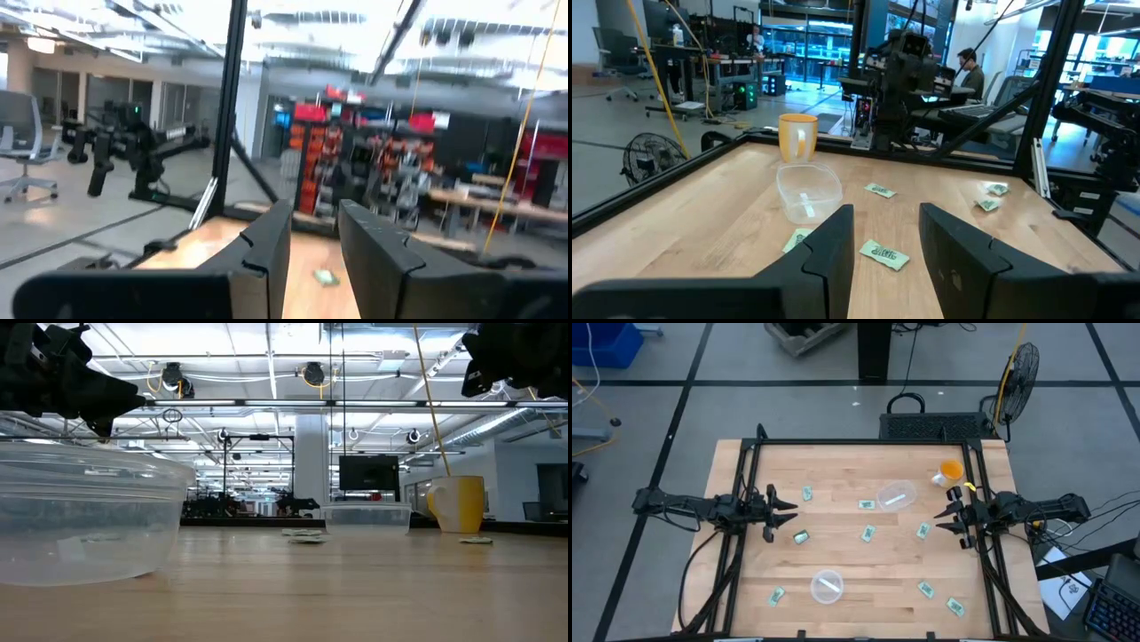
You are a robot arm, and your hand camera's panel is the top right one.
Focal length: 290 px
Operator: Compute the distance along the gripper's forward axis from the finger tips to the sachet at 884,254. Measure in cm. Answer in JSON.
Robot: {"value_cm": 21.5}
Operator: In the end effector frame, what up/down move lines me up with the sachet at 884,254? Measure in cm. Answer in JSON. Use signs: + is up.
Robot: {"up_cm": -18.7}
